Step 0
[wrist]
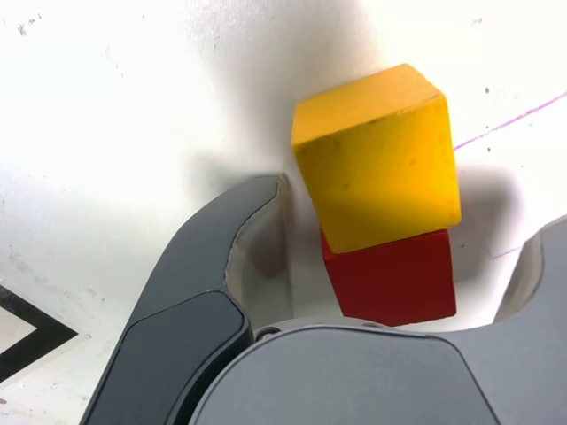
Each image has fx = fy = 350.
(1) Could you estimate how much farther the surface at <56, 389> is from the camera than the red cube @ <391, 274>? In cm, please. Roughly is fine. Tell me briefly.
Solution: My estimate is 14 cm.
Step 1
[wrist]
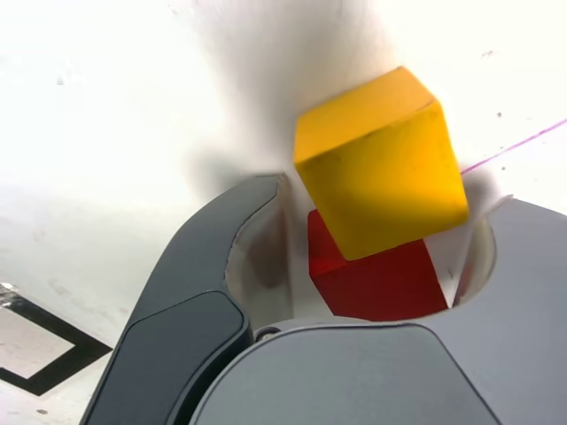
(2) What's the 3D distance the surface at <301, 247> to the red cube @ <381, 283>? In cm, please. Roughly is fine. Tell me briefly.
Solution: The distance is about 5 cm.
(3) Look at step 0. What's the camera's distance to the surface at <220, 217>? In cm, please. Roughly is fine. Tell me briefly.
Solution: Maybe 10 cm.
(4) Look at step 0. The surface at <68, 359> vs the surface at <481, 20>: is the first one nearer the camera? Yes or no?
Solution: no
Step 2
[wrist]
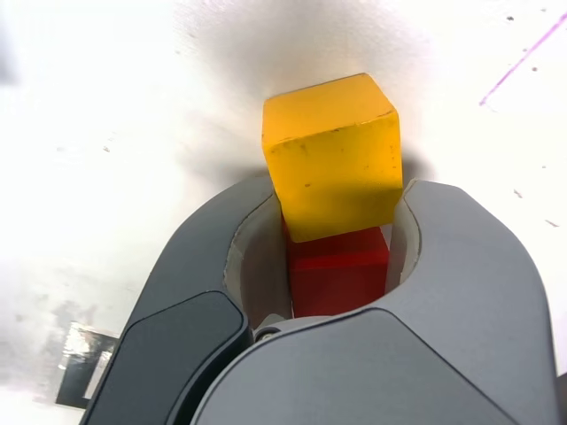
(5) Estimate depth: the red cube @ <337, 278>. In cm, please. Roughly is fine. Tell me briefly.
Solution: 12 cm or so.
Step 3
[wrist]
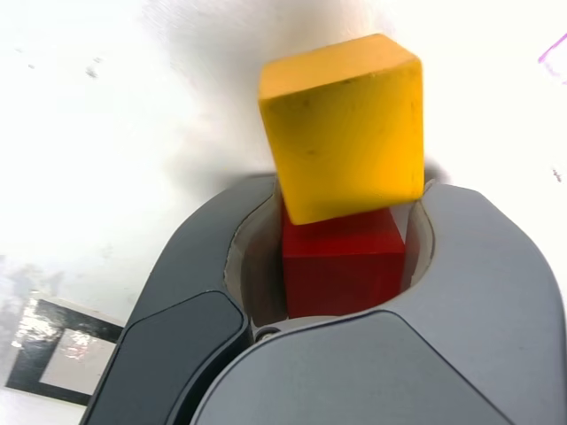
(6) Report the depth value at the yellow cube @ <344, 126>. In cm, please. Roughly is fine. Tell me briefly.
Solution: Its depth is about 9 cm.
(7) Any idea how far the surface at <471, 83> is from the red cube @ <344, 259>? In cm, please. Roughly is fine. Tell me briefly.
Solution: The distance is about 8 cm.
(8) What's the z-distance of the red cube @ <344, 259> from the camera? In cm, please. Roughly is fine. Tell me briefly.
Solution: Looks like 11 cm.
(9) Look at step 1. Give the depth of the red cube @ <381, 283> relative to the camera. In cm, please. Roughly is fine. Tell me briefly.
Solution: The depth is 12 cm.
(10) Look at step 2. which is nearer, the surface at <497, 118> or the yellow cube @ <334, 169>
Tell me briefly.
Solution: Should be the yellow cube @ <334, 169>.
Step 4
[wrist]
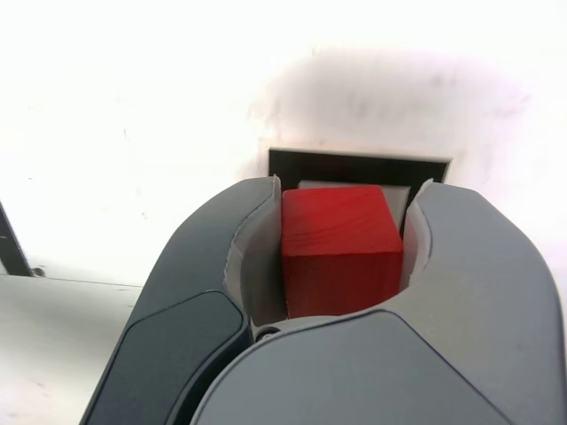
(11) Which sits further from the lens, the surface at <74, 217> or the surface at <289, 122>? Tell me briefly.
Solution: I'd go with the surface at <74, 217>.
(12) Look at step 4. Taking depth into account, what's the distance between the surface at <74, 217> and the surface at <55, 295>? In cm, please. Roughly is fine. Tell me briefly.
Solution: My estimate is 8 cm.
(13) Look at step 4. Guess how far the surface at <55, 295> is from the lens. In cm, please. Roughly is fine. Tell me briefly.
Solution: 26 cm.
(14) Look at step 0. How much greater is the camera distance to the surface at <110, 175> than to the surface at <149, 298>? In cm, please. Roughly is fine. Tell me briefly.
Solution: The gap is 7 cm.
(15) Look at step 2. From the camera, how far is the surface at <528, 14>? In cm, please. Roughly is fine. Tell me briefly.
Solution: 12 cm, roughly.
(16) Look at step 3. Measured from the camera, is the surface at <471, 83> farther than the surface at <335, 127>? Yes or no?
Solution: yes
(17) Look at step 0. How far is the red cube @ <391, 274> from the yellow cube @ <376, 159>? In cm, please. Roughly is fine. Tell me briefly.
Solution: Roughly 4 cm.
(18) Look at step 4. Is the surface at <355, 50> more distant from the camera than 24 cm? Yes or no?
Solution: no
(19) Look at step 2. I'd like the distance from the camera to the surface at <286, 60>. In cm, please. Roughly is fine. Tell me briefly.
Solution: The camera is 12 cm from the surface at <286, 60>.
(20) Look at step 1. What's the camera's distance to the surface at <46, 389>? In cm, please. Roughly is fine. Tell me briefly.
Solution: Depth: 26 cm.
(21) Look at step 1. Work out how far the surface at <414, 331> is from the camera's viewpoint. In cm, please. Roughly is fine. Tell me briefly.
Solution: The depth is 6 cm.
